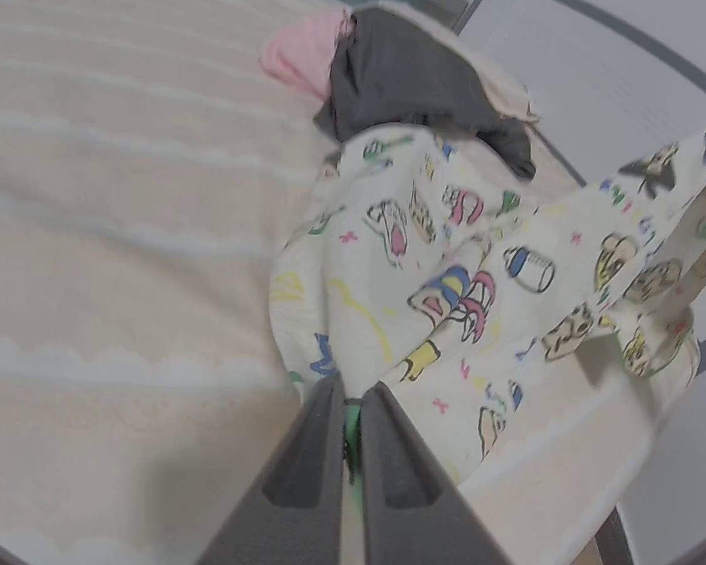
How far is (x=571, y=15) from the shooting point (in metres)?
0.674

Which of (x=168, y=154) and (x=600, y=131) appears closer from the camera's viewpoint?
(x=168, y=154)

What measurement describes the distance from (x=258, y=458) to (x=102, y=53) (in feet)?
1.130

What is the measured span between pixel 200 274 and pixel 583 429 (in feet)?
1.027

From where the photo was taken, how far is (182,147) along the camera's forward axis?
198 mm

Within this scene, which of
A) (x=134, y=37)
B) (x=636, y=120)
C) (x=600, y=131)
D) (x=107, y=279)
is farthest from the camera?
(x=600, y=131)

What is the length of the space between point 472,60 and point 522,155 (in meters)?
0.388

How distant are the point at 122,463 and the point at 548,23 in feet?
4.367

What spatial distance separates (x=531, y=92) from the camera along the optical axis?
0.841 meters

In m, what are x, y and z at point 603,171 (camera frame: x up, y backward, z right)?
(0.264, -0.695, 0.673)

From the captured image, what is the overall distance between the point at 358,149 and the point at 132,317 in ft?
0.699

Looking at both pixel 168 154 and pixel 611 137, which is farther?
pixel 611 137

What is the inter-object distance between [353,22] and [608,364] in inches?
20.09

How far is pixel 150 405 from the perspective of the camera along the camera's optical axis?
12.2 centimetres

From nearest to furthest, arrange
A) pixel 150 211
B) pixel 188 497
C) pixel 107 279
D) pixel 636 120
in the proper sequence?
pixel 188 497
pixel 107 279
pixel 150 211
pixel 636 120

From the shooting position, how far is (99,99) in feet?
0.585

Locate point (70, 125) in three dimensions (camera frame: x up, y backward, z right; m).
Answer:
(0.096, -0.156, -0.193)

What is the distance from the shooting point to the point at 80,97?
6.67 inches

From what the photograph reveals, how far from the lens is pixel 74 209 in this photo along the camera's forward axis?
13.9 cm

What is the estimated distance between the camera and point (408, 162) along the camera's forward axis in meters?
0.224

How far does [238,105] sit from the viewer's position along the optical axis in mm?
254

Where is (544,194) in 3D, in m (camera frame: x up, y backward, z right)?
(0.158, -0.561, 0.377)

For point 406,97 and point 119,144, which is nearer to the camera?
point 119,144
